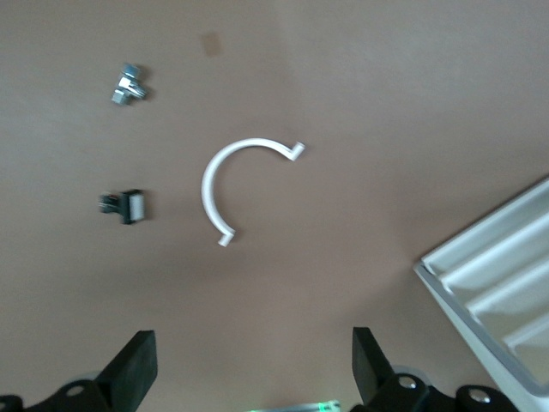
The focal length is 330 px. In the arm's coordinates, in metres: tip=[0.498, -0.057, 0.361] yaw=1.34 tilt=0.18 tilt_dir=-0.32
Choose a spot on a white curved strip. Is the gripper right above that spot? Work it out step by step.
White curved strip: pixel (292, 154)
Where the gripper would land: (273, 187)
Offset right in the picture ≈ 0.030 m
Offset up in the picture ≈ 0.053 m
Picture right, in the arm's axes = (cos(yaw), sin(yaw)) = (cos(1.34), sin(1.34)) = (0.229, 0.973)
Picture up, in the arm's axes = (-sin(yaw), cos(yaw)) = (-0.973, 0.229)
Move = offset right × picture right + offset up × picture up = 0.030 × (0.229, 0.973) + 0.053 × (-0.973, 0.229) = (-0.045, 0.041) m
New position = tip + move = (0.498, -0.057) + (-0.045, 0.041) = (0.453, -0.016) m
Length of the move = √((-0.045)² + 0.041²) = 0.061 m
Lined up (within 0.02 m)? 0.061 ≥ 0.02, so no
